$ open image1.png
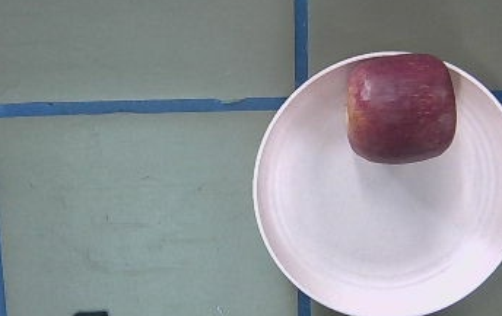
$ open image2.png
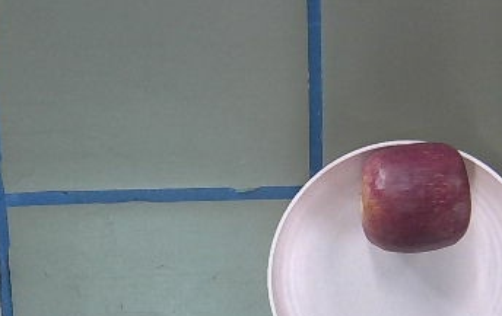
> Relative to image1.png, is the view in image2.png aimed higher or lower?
higher
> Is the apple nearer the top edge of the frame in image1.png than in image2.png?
yes
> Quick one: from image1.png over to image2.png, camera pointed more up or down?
up
